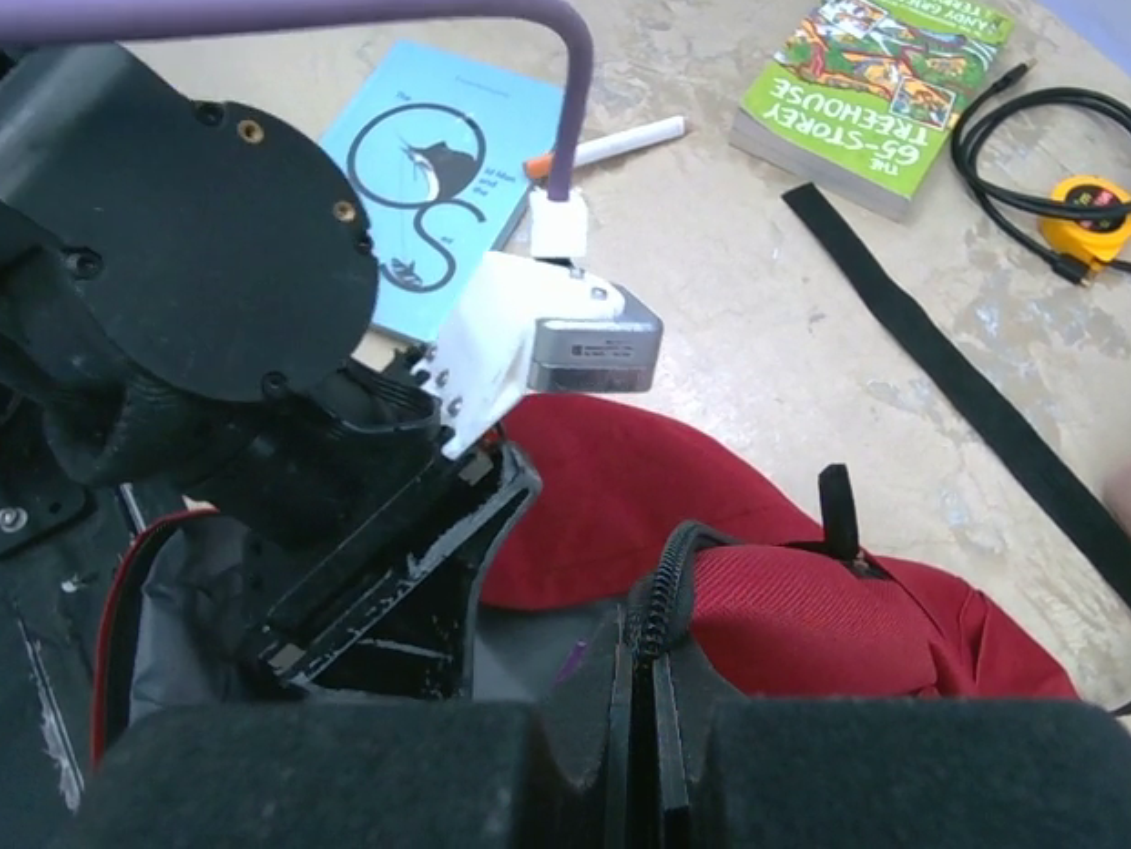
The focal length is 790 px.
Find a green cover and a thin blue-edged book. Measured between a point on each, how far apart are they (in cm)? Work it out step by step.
Green cover: pixel (871, 79), depth ≈ 54.1 cm
Thin blue-edged book: pixel (447, 121), depth ≈ 53.5 cm
Difference across the image ≈ 29.2 cm
Depth difference = 54.1 - 53.5 = 0.6 cm
Total distance = sqrt(difference across the image^2 + depth difference^2) = sqrt(29.2^2 + 0.6^2) = 29.2 cm
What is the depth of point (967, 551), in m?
0.432
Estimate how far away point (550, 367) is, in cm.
21.8
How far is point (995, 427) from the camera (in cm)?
46.2
